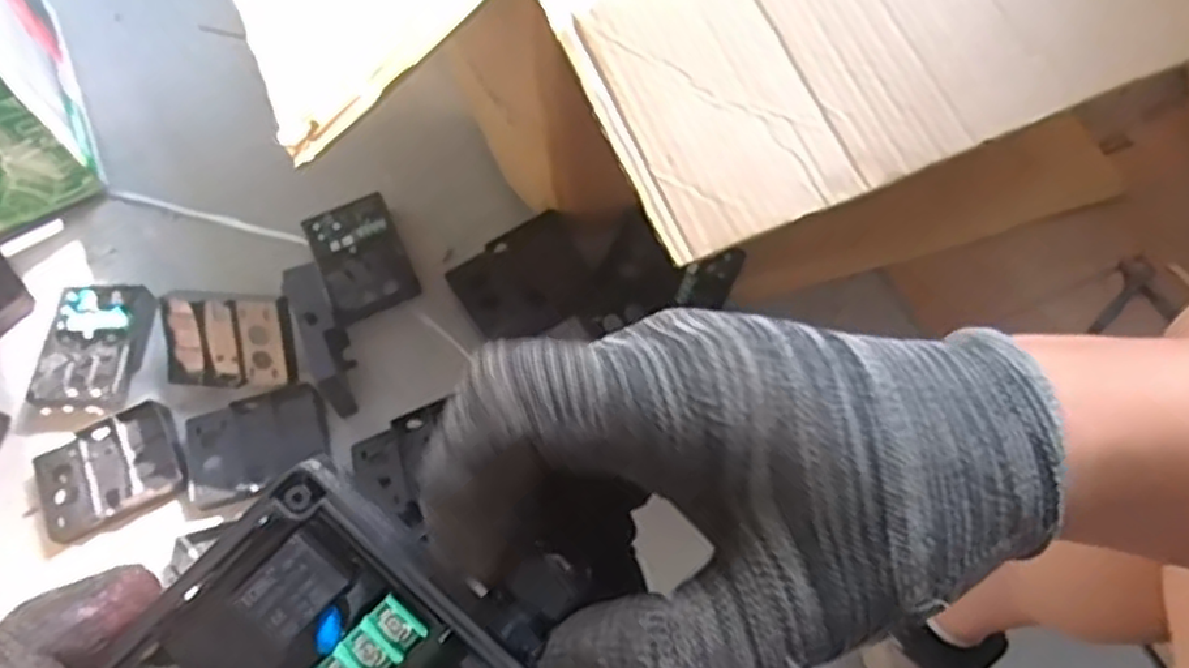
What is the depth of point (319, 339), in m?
0.812
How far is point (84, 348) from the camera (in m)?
0.847
